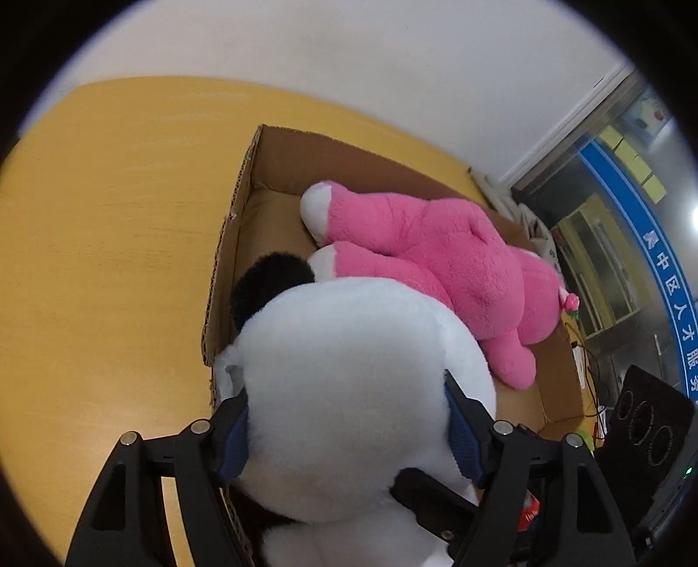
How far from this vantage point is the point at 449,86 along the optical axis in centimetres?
49.4

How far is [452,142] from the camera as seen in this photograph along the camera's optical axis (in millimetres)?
666

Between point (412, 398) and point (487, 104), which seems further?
point (487, 104)

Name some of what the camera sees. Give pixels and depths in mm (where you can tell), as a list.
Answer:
- box (230,243)
- pink plush (436,261): 212 mm
- white plush panda (349,393): 95 mm

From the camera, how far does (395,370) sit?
0.323ft

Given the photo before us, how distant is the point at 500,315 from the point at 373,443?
0.166 m

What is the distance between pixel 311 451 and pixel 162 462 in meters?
0.055

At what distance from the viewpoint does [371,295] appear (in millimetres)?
111

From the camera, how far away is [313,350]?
0.099 m

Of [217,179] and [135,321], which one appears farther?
[217,179]

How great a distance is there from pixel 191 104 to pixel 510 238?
586 millimetres

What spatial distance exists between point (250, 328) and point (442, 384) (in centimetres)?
8.2

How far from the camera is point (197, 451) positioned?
6.1cm

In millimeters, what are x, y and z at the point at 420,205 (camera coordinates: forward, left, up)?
(234, -64, 88)

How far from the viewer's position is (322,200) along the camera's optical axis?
220mm

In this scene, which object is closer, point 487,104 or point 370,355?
point 370,355

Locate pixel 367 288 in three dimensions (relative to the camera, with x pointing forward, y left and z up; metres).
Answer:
(0.114, -0.007, 0.005)

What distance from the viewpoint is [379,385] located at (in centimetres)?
9.7
